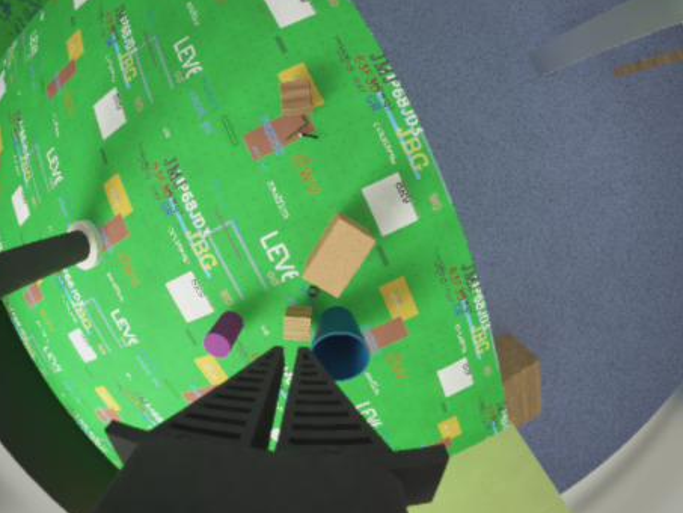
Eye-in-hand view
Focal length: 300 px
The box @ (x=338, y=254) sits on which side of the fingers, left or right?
Horizontally, the box @ (x=338, y=254) is offset from the gripper to the right.
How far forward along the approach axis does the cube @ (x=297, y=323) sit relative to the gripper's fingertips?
Along the tool axis, the cube @ (x=297, y=323) sits beyond the tool tip by 10.9 inches.
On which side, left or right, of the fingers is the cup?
To line up with the cup, the gripper must shift right.
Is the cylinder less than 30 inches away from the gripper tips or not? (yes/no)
Yes
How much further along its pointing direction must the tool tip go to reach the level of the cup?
Moving straight along its axis, the tool tip reaches the level of the cup after 11.2 inches.
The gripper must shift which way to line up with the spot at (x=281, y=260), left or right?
For alignment with the spot at (x=281, y=260), the direction of travel is left.
